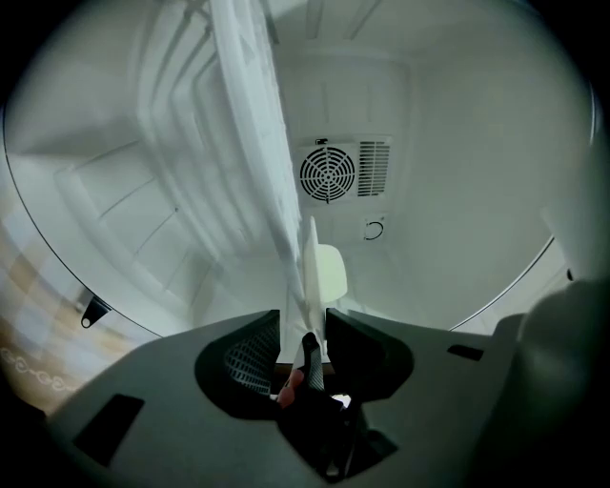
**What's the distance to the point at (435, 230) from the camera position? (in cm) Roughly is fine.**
Looks like 16 cm.

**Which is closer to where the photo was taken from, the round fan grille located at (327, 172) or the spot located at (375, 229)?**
That would be the round fan grille.

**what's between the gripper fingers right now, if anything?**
looks like a thin white panel's edge

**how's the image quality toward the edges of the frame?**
The edges are dark and distorted by the wide fisheye lens.

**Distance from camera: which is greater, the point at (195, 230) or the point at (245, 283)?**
The point at (245, 283) lies farther out.

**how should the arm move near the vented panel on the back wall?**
slowly, without pressing on the vents

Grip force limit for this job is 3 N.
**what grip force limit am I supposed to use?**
3 N

